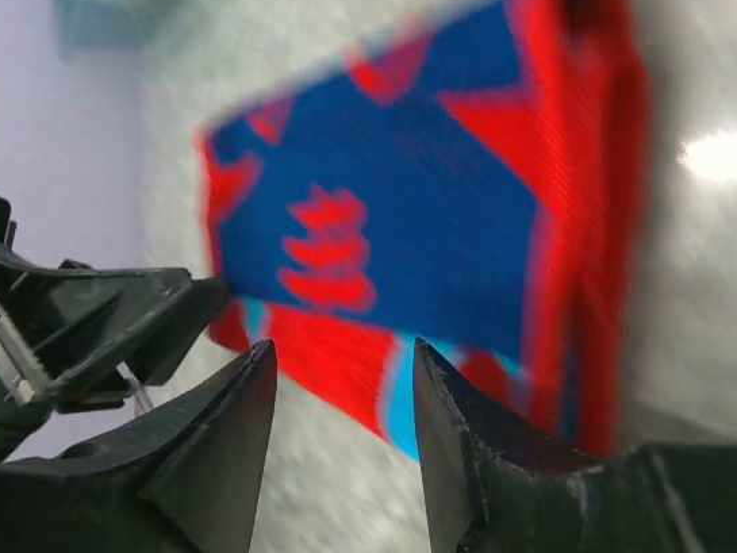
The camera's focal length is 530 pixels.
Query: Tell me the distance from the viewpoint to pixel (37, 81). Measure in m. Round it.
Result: 0.60 metres
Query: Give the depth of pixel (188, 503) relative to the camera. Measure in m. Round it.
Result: 0.08 metres
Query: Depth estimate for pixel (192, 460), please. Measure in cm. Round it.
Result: 8 centimetres
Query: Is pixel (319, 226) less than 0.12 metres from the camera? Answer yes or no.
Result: no
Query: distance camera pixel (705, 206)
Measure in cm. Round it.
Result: 11 centimetres
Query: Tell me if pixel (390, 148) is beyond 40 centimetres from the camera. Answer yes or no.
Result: no
